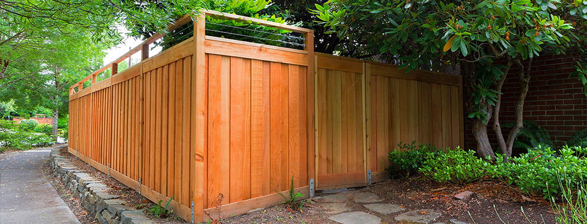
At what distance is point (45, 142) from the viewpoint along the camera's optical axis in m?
13.8

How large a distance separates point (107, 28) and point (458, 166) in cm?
417

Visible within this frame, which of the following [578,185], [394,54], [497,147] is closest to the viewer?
[578,185]

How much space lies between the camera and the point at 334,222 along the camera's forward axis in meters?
3.11

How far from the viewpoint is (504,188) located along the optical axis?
11.3 feet

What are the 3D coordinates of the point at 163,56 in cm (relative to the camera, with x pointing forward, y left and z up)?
(371, 147, 63)

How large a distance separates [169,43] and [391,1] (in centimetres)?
266

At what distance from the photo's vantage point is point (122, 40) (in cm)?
421

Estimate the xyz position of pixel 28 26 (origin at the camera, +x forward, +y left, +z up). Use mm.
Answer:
(4438, 3582, 1154)

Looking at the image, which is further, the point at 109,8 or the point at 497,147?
the point at 497,147

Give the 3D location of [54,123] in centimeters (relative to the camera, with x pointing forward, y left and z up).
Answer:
(1473, 1075, -52)

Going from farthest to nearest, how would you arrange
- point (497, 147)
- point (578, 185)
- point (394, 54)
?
point (497, 147), point (394, 54), point (578, 185)

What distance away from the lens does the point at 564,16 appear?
12.9 ft

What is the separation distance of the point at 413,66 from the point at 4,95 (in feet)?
47.1

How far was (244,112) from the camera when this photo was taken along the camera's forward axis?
3.37 metres

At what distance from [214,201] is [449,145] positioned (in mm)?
3997

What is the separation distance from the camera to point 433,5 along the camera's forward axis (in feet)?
11.5

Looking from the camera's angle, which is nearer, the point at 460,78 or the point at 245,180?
the point at 245,180

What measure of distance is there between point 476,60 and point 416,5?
1.05 m

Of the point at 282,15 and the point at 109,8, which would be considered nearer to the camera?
the point at 109,8

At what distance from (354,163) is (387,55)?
2207 millimetres

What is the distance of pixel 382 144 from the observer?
461 centimetres

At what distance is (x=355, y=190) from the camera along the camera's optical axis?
14.1ft
